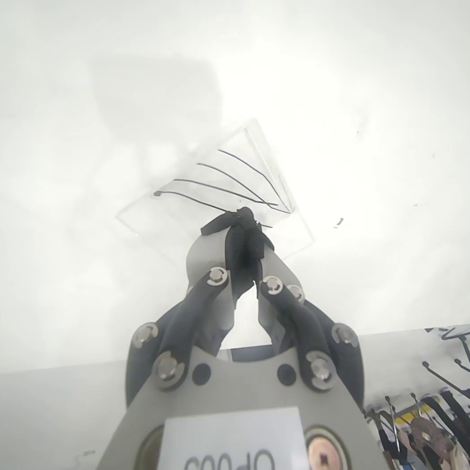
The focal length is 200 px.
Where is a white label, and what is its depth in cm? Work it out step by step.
Location: (261, 439)
Edge pixels: (163, 438), (303, 438)
Size in pixels = 303 - 163 = 140 px
Real size: about 3.3 cm
Distance = focal length * real size / size in pixels = 200 * 3.3 / 140 = 4.7 cm
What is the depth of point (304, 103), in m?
0.133
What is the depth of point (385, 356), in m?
1.956
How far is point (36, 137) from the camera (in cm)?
12.2
